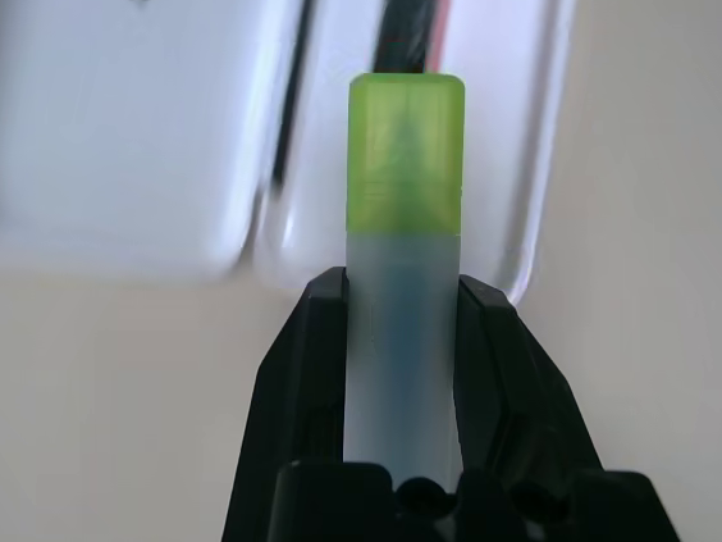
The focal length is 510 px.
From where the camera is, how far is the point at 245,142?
16.7 cm

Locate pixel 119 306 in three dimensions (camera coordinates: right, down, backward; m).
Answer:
(-0.092, 0.014, -0.191)

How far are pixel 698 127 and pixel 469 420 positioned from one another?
0.11m

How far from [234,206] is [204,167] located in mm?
16

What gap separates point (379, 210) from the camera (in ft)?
0.34

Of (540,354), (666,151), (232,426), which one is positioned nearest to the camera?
(540,354)

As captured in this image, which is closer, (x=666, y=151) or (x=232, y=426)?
(x=666, y=151)

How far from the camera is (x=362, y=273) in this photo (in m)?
0.10

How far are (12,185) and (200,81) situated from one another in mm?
76

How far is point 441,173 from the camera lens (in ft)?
0.34

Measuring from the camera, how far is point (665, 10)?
0.15 metres

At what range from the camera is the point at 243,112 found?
167 mm

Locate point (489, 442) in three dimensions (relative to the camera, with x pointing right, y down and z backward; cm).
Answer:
(2.1, 2.8, -8.1)

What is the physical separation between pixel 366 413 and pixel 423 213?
4.4cm

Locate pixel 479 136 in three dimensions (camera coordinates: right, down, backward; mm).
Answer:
(37, -42, -157)

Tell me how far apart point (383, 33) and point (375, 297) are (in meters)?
0.10

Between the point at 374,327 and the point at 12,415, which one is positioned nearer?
the point at 374,327

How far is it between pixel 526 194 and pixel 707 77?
5.8 cm

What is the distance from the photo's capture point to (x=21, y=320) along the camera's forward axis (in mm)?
206

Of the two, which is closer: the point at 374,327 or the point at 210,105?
the point at 374,327

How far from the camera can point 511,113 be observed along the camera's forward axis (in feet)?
0.51

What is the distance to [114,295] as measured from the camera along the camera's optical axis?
0.19m

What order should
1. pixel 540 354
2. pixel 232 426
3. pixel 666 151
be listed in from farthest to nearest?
1. pixel 232 426
2. pixel 666 151
3. pixel 540 354
